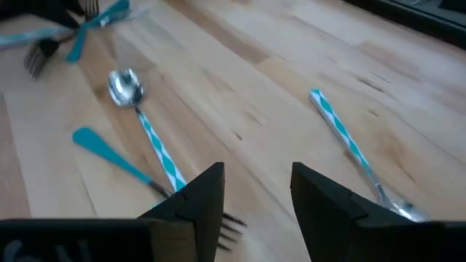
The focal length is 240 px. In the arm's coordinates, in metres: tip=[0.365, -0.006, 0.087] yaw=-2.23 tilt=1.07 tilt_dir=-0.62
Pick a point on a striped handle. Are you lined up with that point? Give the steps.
Striped handle: at (142, 119)
Where the gripper would land if lowered vertically: (261, 231)
Error right in the image ≈ -0.116 m
Error up in the image ≈ 0.112 m
Image right, in the arm's axes = (cos(yaw), sin(yaw)) = (cos(-2.23), sin(-2.23)) = (-0.612, -0.790)
Image up, in the arm's axes = (-sin(yaw), cos(yaw)) = (0.790, -0.612)
Move = error right × image right + error up × image up = -0.116 × (-0.612, -0.790) + 0.112 × (0.790, -0.612) = (0.159, 0.023) m
Target = tip + move = (0.365, -0.006) + (0.159, 0.023) = (0.524, 0.017) m
Length of the move = √(0.159² + 0.023²) = 0.161 m
Lined up (within 0.02 m)? 0.161 ≥ 0.02, so no
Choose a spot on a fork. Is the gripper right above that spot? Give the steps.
Fork: at (124, 161)
Where the gripper would land if lowered vertically: (261, 231)
Error right in the image ≈ -0.120 m
Error up in the image ≈ 0.062 m
Image right, in the arm's axes = (cos(yaw), sin(yaw)) = (cos(-2.23), sin(-2.23)) = (-0.612, -0.790)
Image up, in the arm's axes = (-sin(yaw), cos(yaw)) = (0.790, -0.612)
Move = error right × image right + error up × image up = -0.120 × (-0.612, -0.790) + 0.062 × (0.790, -0.612) = (0.122, 0.057) m
Target = tip + move = (0.365, -0.006) + (0.122, 0.057) = (0.487, 0.051) m
Length of the move = √(0.122² + 0.057²) = 0.135 m
Lined up (within 0.02 m)? 0.135 ≥ 0.02, so no
